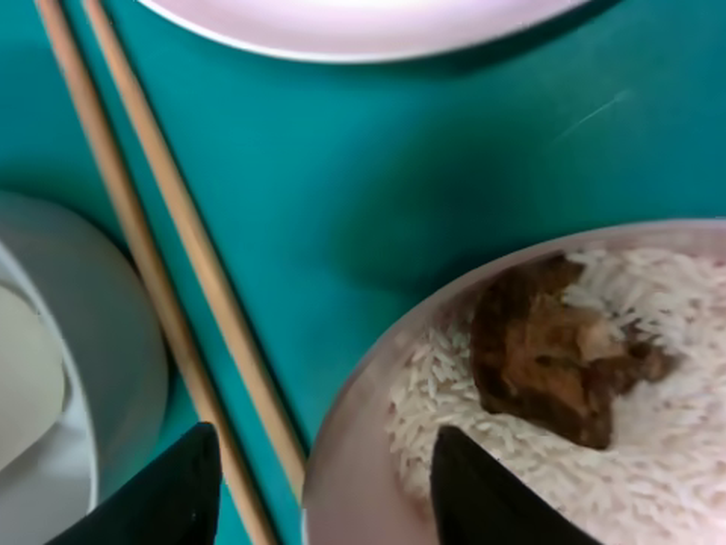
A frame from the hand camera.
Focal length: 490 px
In three-dimensional space, how far apart are the teal tray at <449, 137> and the grey bowl at <132, 348> in centimeters? Reply in plain English.
Roughly 9.6 cm in a straight line.

From this vantage point, how far off is the grey bowl at <132, 348> in centimeters? Reply in plain English.
Approximately 12.4 cm.

Which of these is closer to the viewer: point <71, 205> or point <165, 521>? Reply in plain English.
Should be point <165, 521>.

Distance of the chopsticks at <191, 227> from the lens in centimeters? Reply in plain English.
It's roughly 13.5 cm from the lens.

How far does the teal tray at <449, 137> lie from the point of view of this shot in centimeters? Reply in plain English.
About 11.8 cm from the camera.

What distance separates point <254, 474> from the camera in centimeters? Reply in plain English.
I'd estimate 15.1 cm.

What's the distance to point <144, 368> from the camera position in centimeters? Reply in plain English.
The camera is 12.9 cm from point <144, 368>.

